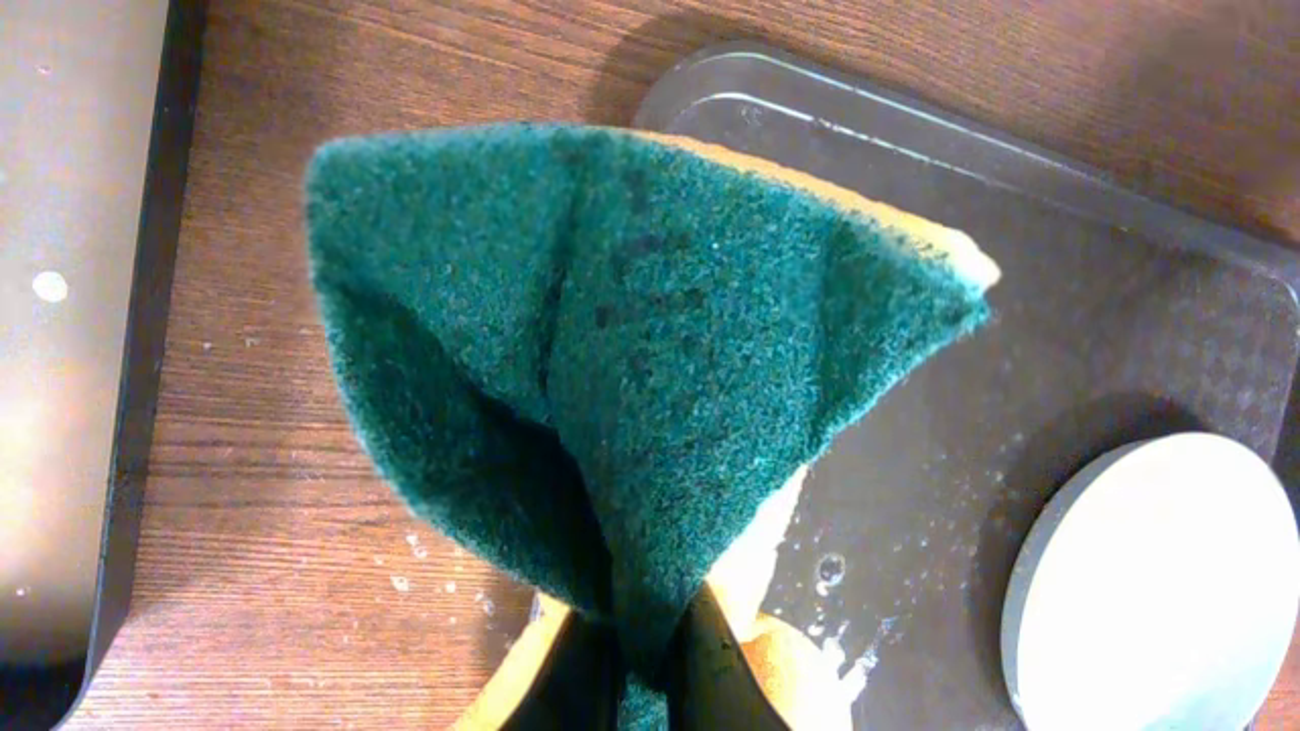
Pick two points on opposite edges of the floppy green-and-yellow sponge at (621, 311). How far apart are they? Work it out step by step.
Actual span ≈ 5.9 cm
Edges: (430, 132), (793, 472)
Span in pixels = √((793 - 430)² + (472 - 132)²) = 497 px
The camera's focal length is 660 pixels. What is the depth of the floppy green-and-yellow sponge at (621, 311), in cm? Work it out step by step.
Distance from the camera = focal length · actual span / span in pixels = 660 · 5.9 / 497 = 7.8 cm
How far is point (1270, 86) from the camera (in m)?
0.341
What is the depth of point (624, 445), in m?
0.078
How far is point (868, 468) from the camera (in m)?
0.292
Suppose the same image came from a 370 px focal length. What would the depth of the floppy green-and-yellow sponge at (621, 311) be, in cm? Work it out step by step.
Distance from the camera = focal length · actual span / span in pixels = 370 · 5.9 / 497 = 4.4 cm
